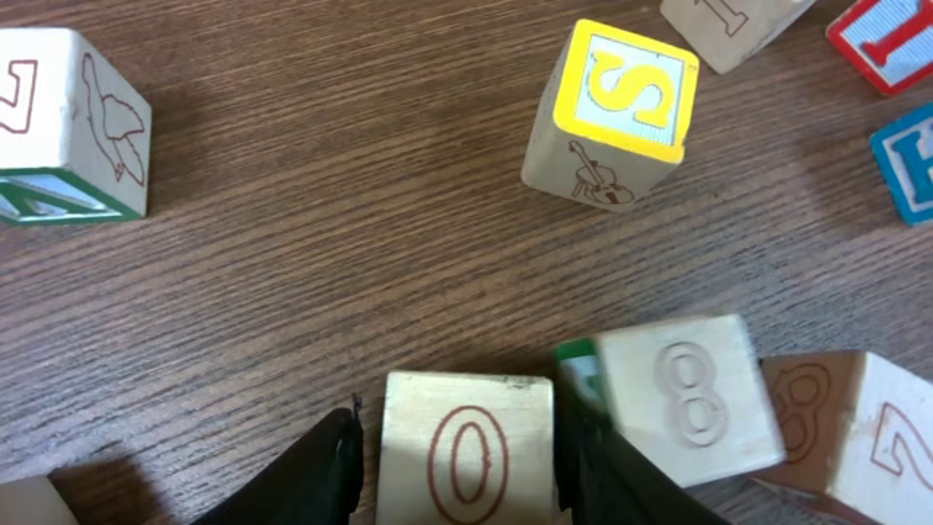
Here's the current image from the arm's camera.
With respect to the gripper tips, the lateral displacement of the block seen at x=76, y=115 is 76 mm left.
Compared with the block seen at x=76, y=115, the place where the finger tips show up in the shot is lower.
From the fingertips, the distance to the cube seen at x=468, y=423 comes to 10 mm.
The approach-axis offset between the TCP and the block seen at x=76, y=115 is 24 mm.
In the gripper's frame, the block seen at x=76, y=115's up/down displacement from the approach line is 58 mm up.
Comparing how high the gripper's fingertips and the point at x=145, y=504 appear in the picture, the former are higher.
